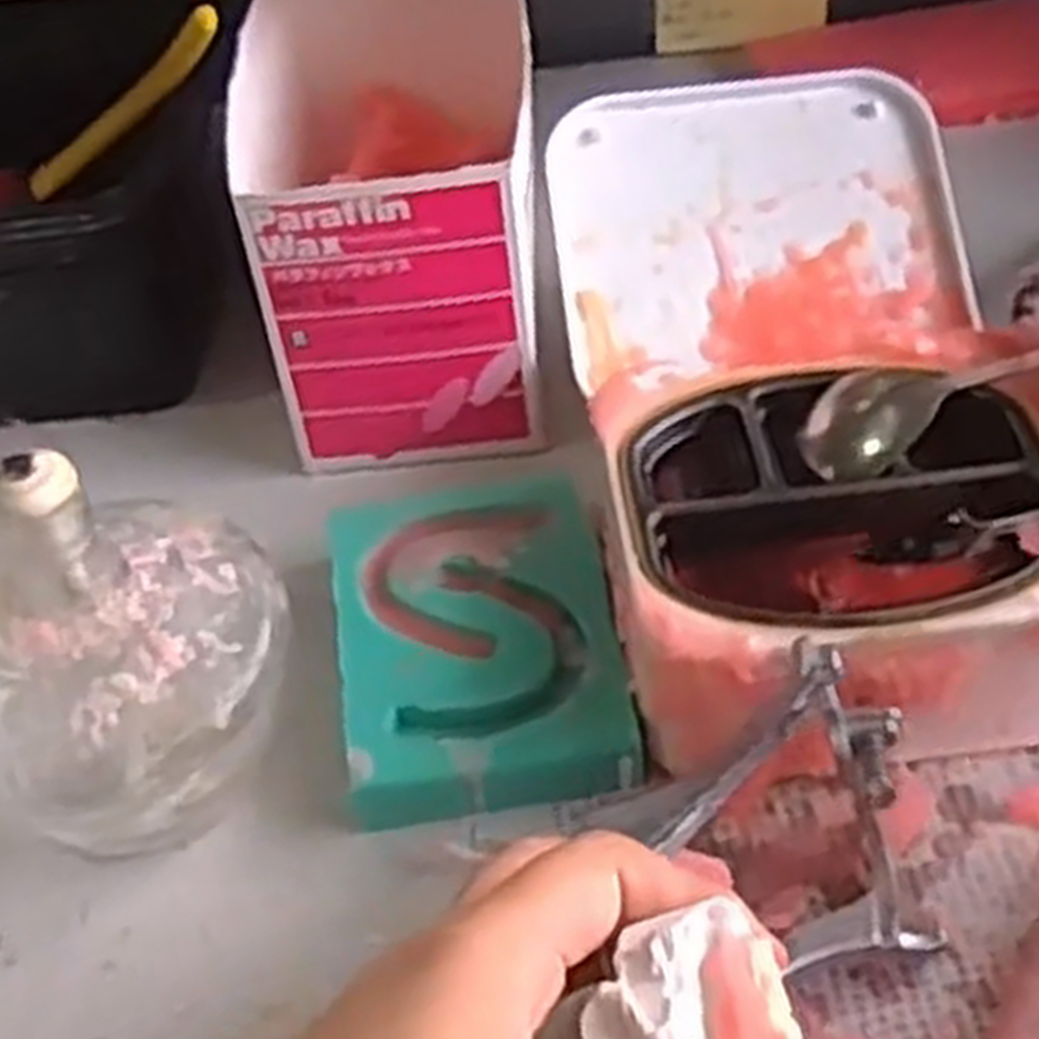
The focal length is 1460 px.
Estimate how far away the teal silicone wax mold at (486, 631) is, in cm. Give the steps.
Opposite edges: (454, 488), (500, 814)
Real size ≈ 9.0 cm
Size in the image = √((500 − 454)² + (814 − 488)²) = 329 px
Depth = focal length × real size / size in the image = 1460 × 9.0 / 329 = 39.9 cm
